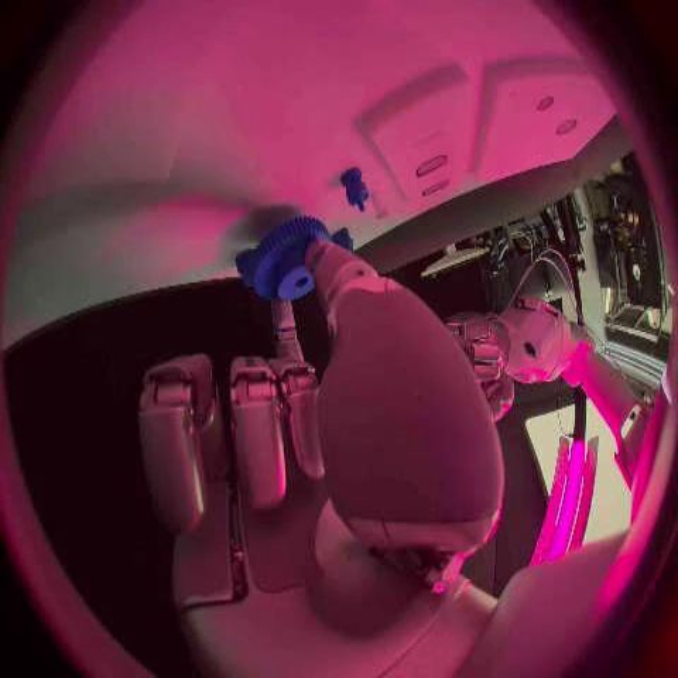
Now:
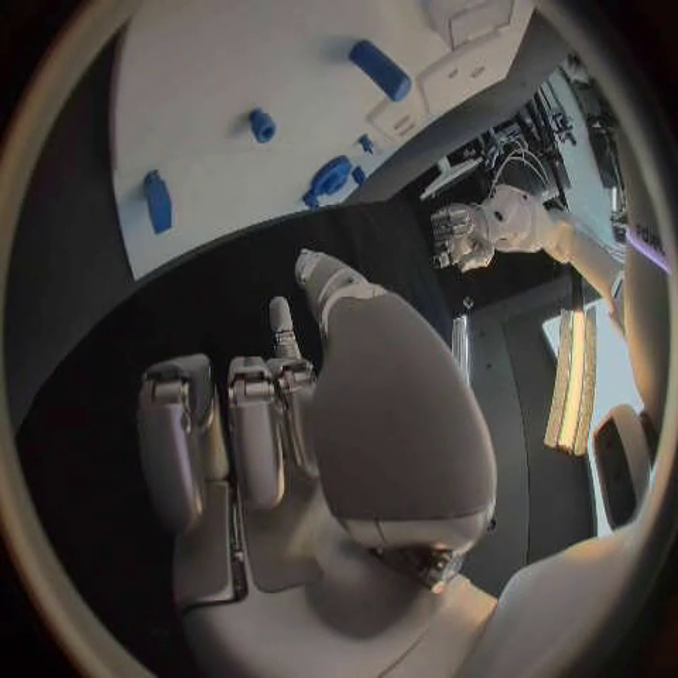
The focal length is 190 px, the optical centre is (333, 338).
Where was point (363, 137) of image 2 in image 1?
[349, 174]
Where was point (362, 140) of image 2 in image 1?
[347, 179]
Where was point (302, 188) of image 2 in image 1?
[229, 248]
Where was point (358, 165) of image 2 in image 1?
[342, 227]
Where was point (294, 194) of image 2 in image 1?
[214, 255]
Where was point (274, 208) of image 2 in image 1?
[180, 273]
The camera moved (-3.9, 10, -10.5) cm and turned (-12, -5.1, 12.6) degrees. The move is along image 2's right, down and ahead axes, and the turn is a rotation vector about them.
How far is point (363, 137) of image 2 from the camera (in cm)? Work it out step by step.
Same point in image 1: (349, 174)
Lens distortion: too large to triangulate
Depth ≈ 18.2 cm
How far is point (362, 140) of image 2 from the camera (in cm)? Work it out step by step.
Same point in image 1: (347, 179)
Lens distortion: too large to triangulate
Depth ≈ 18.5 cm
